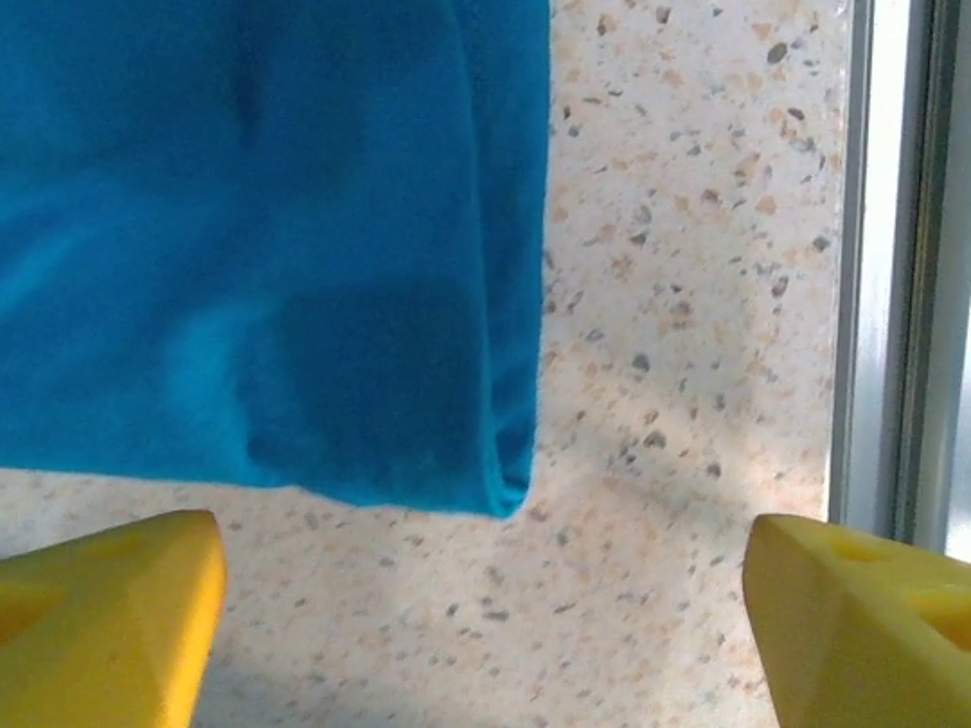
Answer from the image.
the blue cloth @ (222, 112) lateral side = left
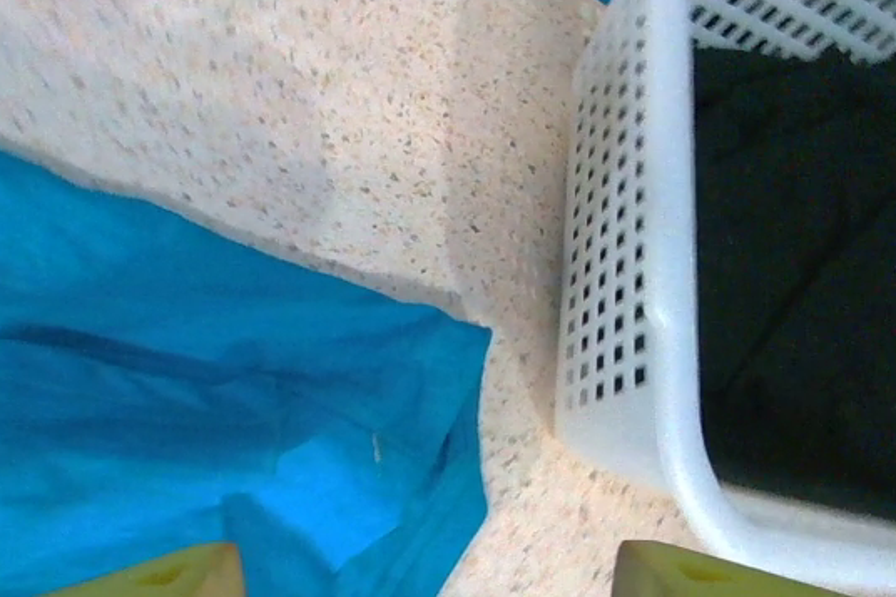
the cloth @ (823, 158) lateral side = right
